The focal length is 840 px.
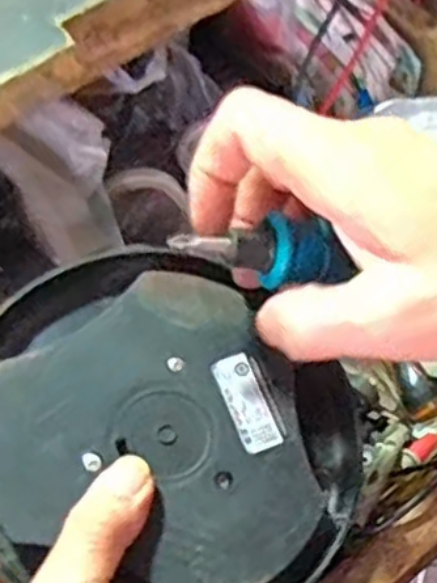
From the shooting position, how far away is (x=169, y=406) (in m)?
0.318

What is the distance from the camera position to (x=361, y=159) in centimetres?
27.5

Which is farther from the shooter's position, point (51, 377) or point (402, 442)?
point (402, 442)

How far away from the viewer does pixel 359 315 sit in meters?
0.259

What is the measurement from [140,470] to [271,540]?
0.055 m

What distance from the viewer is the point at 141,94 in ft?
1.631

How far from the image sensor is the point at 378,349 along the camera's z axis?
10.15 inches

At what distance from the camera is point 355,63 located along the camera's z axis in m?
0.499

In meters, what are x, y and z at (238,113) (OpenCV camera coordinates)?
(0.007, -0.058, 0.289)

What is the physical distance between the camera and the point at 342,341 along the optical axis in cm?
26.2

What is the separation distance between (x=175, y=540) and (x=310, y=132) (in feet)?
0.486

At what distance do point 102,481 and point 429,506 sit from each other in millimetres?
139

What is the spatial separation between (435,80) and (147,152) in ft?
0.572

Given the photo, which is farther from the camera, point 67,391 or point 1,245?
point 1,245

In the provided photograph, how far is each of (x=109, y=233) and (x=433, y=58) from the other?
0.202 m

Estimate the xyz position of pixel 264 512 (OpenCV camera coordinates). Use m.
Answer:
(0.017, 0.083, 0.305)

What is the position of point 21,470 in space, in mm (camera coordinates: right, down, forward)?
(-71, 65, 298)

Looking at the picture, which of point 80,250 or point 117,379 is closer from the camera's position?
point 117,379

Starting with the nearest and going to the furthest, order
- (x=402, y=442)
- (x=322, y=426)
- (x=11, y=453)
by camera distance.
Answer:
1. (x=11, y=453)
2. (x=322, y=426)
3. (x=402, y=442)

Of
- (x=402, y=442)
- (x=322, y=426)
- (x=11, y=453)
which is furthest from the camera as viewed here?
(x=402, y=442)

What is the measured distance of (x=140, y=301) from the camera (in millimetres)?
334

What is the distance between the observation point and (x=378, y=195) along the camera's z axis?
0.877 feet

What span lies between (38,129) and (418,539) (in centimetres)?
29.5
